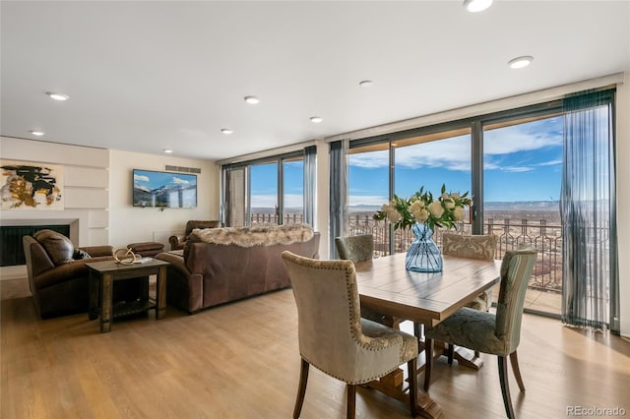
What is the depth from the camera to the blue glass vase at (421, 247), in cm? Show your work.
Edges: (423, 223), (423, 272)
True size across the view ≈ 35.9 cm
Size in the image = 272 - 223 = 49 px
Focal length ≈ 300 px
Distance from the camera = focal length × true size / size in the image = 300 × 35.9 / 49 = 219.8 cm
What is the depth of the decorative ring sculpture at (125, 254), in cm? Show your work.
Edges: (112, 256), (140, 256)
True size across the view ≈ 31.9 cm
Size in the image = 140 - 112 = 28 px
Distance from the camera = focal length × true size / size in the image = 300 × 31.9 / 28 = 341.8 cm
